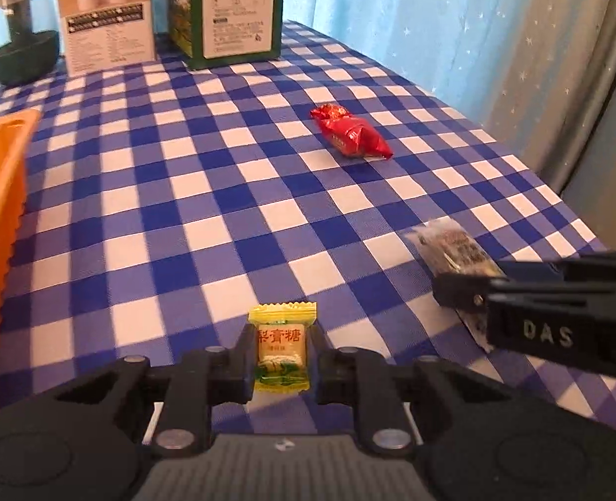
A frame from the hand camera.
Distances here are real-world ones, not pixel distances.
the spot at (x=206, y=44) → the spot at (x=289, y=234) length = 0.31 metres
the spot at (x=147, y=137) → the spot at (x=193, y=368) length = 0.29 metres
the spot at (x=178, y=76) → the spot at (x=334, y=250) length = 0.32 metres
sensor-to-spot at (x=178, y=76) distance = 0.40 metres
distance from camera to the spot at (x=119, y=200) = 0.25 metres
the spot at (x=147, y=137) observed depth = 0.31 metres
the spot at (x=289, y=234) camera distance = 0.25 metres
